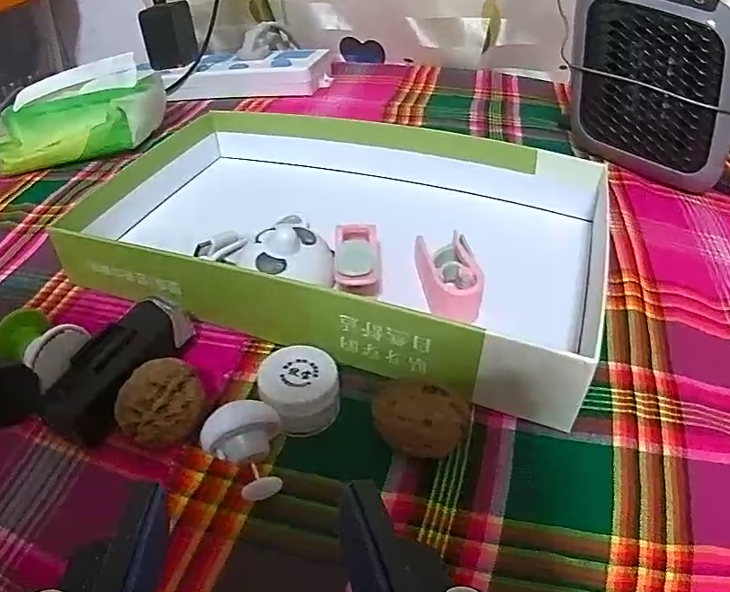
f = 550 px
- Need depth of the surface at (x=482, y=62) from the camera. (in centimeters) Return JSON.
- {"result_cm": 51.2}
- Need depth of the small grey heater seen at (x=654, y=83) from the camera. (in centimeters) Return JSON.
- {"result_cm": 30.1}
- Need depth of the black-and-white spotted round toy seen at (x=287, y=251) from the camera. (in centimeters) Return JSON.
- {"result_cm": 22.9}
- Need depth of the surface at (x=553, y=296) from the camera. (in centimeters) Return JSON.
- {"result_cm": 23.7}
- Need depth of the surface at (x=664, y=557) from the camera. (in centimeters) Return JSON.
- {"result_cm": 14.2}
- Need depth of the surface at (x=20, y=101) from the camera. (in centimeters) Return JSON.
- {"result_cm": 37.4}
